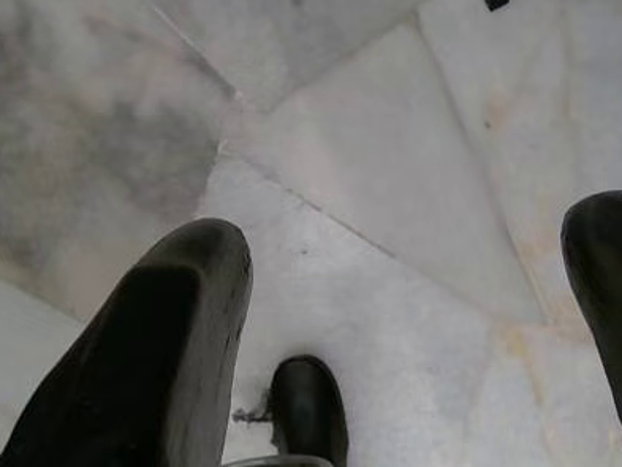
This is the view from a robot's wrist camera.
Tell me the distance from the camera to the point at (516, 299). Along the camera's viewing axis, the point at (516, 299) is 24.9 in out.
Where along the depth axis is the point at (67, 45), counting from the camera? The camera sees the point at (67, 45) at a depth of 26.8 in.
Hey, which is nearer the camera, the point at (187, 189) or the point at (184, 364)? In this photo, of the point at (187, 189) and the point at (184, 364), the one closer to the camera is the point at (184, 364).
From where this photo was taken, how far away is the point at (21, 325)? Relative to the camera, the point at (21, 325) sits at a depth of 26.2 in.
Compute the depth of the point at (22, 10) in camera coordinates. The camera sees the point at (22, 10) at a depth of 27.0 in.
